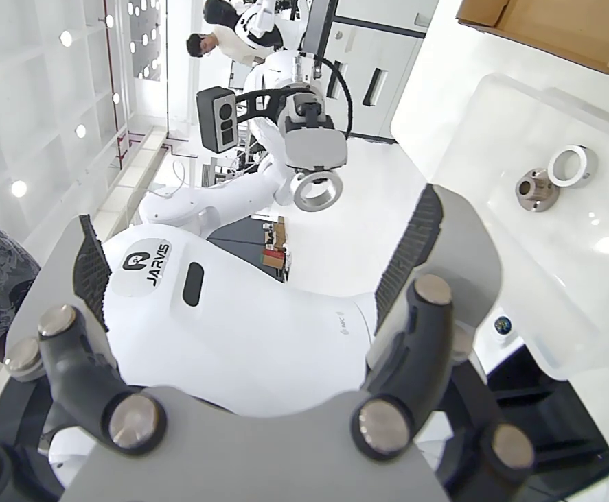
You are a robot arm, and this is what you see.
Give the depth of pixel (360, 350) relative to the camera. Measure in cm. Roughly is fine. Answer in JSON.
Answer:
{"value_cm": 49}
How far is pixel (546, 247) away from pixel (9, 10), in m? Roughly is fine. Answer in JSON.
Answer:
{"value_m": 5.23}
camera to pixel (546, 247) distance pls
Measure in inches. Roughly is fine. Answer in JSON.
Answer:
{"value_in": 17}
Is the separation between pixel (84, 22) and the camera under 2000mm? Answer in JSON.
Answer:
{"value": false}
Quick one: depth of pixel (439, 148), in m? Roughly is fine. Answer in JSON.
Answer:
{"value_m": 0.67}
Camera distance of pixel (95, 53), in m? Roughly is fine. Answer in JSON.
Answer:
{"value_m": 4.60}
